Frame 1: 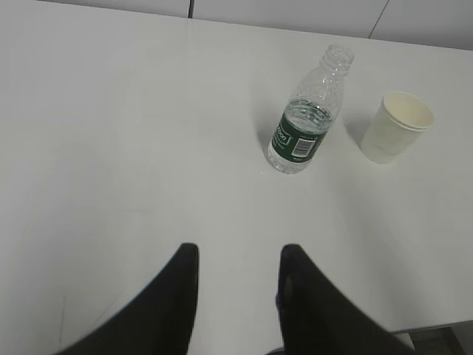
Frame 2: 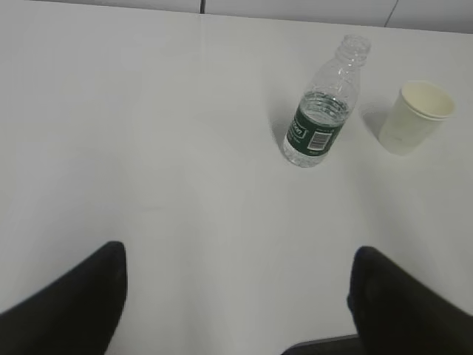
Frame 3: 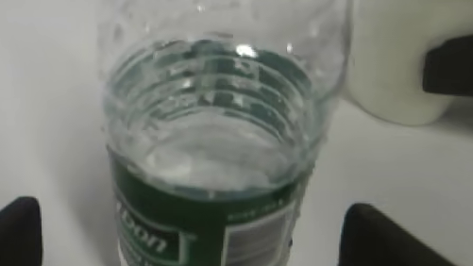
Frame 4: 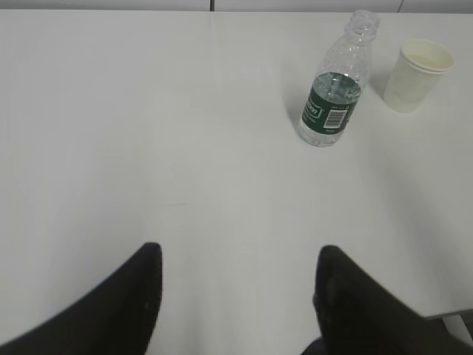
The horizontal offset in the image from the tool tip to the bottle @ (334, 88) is 0.101 meters to the right.
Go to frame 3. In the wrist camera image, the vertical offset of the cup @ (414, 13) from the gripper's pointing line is 0.037 meters up.
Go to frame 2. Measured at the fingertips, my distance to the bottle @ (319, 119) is 0.302 meters.
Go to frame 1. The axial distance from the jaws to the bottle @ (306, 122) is 0.291 meters.
